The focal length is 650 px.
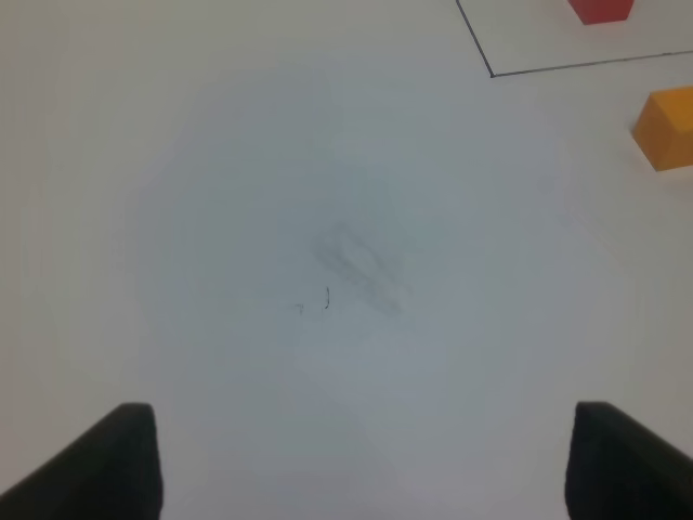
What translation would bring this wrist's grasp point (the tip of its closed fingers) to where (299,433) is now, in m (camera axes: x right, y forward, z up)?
(-0.032, 0.237, -0.063)

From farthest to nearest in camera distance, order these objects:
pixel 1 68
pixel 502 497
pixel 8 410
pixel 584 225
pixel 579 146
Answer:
1. pixel 1 68
2. pixel 579 146
3. pixel 584 225
4. pixel 8 410
5. pixel 502 497

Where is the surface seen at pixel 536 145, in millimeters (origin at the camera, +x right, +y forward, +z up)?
(135, 484, 87)

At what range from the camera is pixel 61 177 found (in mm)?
460

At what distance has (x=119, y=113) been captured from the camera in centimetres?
49.6

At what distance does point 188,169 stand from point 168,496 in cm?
22.5

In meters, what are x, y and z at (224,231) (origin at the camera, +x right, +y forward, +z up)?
(-0.085, 0.436, 0.022)

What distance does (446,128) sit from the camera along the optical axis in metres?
0.492

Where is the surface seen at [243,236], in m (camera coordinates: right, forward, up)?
(-0.072, 0.434, 0.018)

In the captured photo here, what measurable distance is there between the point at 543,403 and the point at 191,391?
199 mm

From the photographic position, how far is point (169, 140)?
481mm

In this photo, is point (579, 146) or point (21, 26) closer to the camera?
point (579, 146)

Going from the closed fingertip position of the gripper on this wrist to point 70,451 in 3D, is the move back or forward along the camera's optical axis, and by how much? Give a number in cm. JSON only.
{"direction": "back", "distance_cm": 2.5}

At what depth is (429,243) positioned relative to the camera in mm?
433

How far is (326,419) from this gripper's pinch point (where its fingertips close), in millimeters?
248

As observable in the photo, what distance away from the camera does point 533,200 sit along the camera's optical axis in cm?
45.4

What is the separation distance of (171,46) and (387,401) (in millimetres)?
348

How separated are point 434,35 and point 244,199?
22.9 centimetres

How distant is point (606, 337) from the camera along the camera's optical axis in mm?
396

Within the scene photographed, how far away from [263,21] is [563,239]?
0.312 meters

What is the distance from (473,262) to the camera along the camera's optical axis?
1.395 feet

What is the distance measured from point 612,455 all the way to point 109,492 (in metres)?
0.078

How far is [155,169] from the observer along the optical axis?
0.465 m

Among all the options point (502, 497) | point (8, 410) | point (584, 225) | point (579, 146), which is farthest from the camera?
point (579, 146)

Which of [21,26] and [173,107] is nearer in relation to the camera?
[173,107]

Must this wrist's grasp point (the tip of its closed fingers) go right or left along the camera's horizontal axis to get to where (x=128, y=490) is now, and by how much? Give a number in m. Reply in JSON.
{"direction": "left", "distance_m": 0.039}

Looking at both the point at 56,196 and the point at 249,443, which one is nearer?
the point at 249,443
